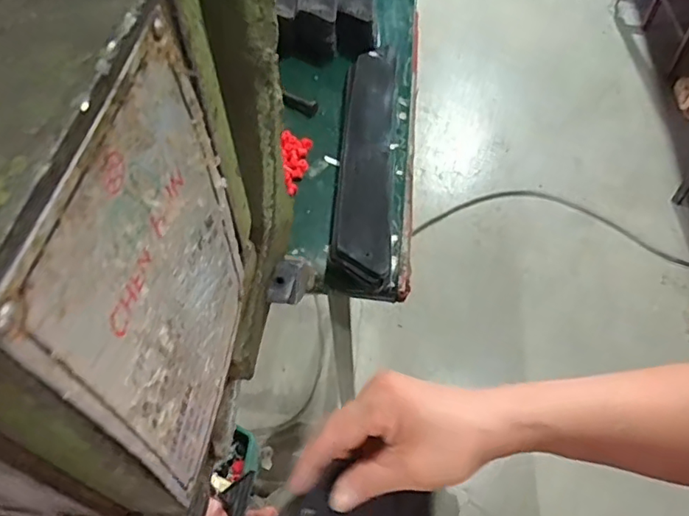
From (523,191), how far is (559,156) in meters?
0.208

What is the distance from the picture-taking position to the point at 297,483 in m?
0.333

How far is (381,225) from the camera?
2.206ft

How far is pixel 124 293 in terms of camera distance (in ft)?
0.355

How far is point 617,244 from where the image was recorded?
1.630m

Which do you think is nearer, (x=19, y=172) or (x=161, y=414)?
(x=19, y=172)

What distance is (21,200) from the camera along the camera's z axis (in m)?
0.078

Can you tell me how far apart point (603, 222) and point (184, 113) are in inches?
69.23

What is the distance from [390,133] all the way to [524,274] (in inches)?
38.34

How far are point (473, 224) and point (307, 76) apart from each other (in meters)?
0.931

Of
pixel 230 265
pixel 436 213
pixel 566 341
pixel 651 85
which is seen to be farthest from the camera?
pixel 651 85

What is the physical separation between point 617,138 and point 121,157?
2.052 m

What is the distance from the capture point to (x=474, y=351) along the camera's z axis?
147.3 cm

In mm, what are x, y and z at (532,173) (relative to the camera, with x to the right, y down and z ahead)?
(606, -273, 1784)

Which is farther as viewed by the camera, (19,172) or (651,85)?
(651,85)

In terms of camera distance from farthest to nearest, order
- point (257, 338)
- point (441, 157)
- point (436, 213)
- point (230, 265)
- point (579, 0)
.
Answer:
point (579, 0)
point (441, 157)
point (436, 213)
point (257, 338)
point (230, 265)

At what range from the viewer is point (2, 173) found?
0.080 meters

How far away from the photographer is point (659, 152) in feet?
5.952

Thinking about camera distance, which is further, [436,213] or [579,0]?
[579,0]

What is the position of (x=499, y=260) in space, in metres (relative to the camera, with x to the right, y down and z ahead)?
(0.459, 0.007, 1.631)

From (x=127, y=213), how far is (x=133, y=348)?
2.8 cm

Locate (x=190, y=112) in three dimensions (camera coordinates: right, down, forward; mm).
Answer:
(-35, -34, 129)

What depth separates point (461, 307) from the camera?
5.031ft
